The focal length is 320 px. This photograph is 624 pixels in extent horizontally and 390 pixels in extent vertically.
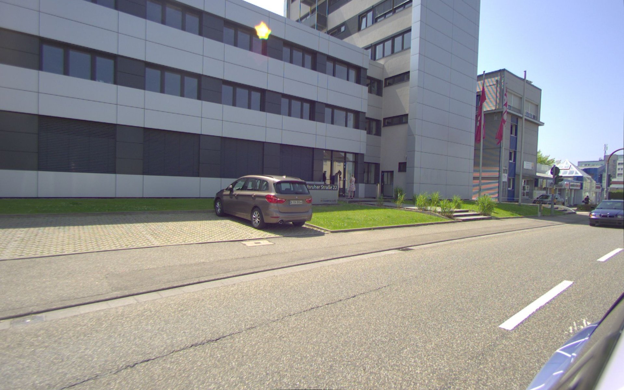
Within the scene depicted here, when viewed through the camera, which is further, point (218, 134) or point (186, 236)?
point (218, 134)

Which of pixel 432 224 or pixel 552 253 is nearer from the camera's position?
pixel 552 253

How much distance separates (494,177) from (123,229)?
1402 inches

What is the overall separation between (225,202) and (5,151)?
9386 mm

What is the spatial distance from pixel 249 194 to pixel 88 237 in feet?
14.5

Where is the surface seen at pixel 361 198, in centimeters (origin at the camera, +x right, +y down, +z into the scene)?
(381, 45, 2281)

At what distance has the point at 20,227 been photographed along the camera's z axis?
830 centimetres

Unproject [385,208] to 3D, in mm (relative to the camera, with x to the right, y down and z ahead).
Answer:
(3923, 851, 16262)

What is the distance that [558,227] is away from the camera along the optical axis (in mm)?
14498

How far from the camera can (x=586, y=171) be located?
2029 inches

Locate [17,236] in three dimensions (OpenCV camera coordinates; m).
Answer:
(-6.59, 0.98, 7.33)

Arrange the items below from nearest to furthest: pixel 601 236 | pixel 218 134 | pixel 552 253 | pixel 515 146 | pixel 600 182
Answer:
pixel 552 253 → pixel 601 236 → pixel 218 134 → pixel 515 146 → pixel 600 182

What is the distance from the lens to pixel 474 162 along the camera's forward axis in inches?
1166

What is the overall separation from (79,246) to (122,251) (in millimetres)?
1067

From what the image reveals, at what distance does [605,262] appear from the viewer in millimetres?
7159

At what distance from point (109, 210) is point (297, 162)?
1233 centimetres

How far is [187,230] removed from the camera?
8947mm

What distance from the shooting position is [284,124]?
67.3ft

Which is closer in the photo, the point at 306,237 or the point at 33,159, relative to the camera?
the point at 306,237

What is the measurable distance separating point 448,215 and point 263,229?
9.52 metres

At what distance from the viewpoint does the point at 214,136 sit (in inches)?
707

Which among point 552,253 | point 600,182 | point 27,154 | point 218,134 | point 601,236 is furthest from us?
point 600,182

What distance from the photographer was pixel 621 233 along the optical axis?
1290cm
